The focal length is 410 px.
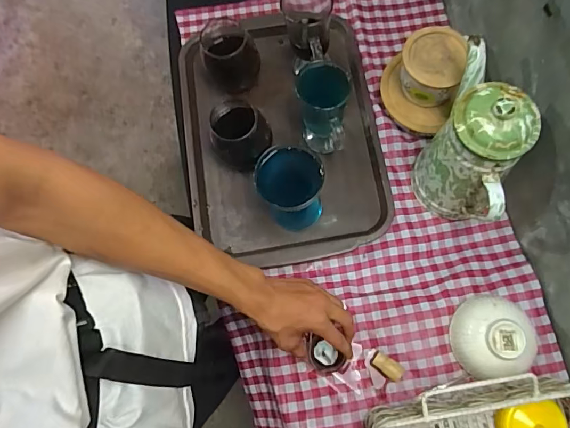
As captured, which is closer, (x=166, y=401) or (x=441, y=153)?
(x=166, y=401)

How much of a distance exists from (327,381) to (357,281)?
14.6 centimetres

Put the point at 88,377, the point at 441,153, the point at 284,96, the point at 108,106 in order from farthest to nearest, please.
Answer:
the point at 108,106, the point at 284,96, the point at 441,153, the point at 88,377

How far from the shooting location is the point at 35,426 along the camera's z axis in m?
0.295

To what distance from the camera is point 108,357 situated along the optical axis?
14.44 inches

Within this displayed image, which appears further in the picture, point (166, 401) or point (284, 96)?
point (284, 96)

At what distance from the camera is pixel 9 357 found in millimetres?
305

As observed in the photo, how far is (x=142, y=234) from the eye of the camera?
359mm

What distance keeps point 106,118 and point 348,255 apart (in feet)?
3.978

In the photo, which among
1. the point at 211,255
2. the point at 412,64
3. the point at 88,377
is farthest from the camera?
the point at 412,64

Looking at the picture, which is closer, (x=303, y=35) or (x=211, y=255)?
(x=211, y=255)

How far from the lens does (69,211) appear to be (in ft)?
1.075

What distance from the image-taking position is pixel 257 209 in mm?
644

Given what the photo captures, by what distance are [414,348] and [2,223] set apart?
46.7 centimetres

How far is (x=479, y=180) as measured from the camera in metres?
0.487

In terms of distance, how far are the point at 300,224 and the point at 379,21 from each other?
0.396 m

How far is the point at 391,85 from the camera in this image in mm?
642

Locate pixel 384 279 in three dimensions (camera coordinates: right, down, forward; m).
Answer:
(0.149, 0.097, 0.587)

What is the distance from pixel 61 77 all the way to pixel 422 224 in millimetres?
1455

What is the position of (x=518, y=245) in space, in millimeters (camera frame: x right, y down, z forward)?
(349, 47, 574)

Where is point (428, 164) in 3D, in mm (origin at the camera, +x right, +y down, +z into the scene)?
(202, -69, 550)

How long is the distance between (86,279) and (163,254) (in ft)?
0.277

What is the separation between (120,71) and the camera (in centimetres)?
153.6
